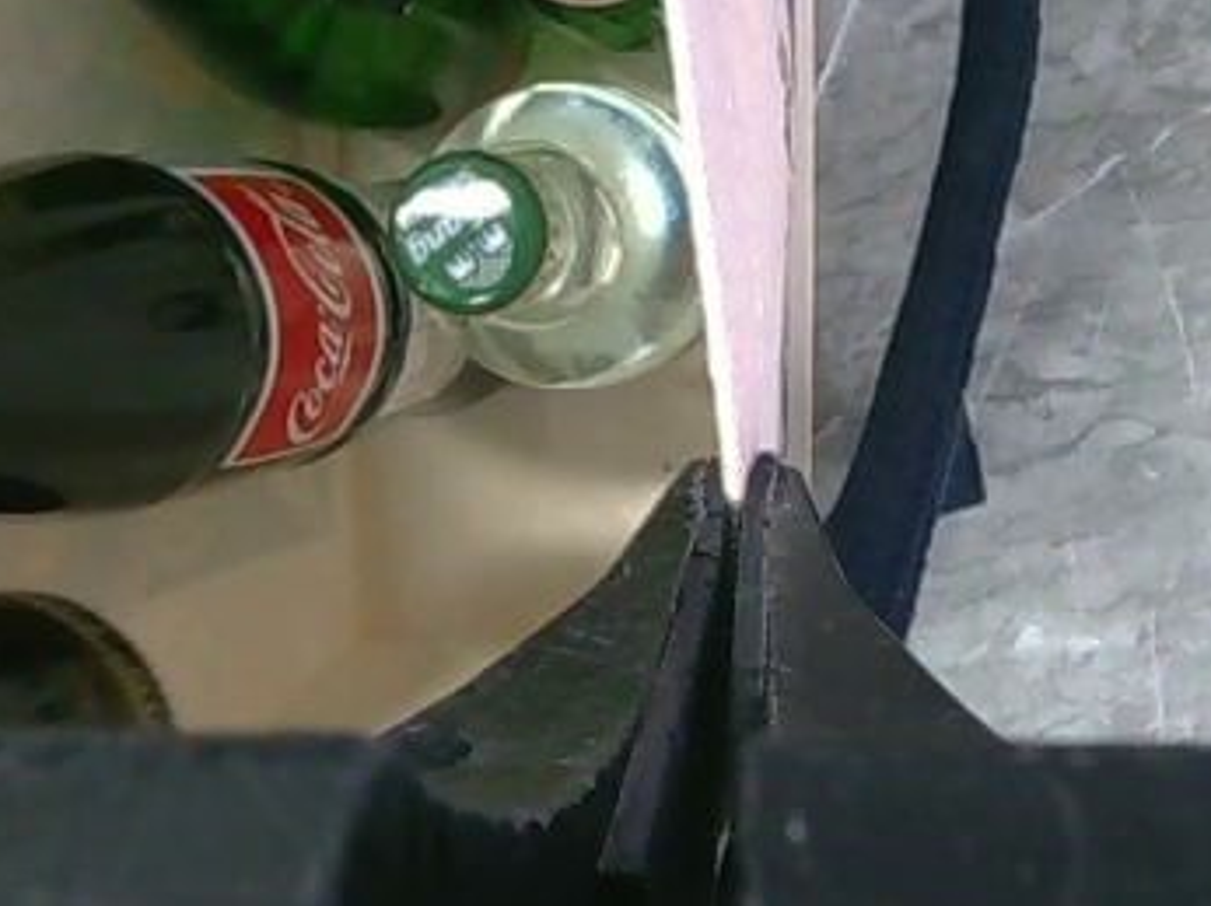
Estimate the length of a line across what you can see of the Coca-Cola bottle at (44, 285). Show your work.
Actual size ≈ 5.4 cm
Edge pixels: (39, 164), (56, 510)
Size in pixels = √((56 - 39)² + (510 - 164)²) = 346 px
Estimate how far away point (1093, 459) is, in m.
0.38
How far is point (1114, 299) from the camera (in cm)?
38.1
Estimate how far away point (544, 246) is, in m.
0.23
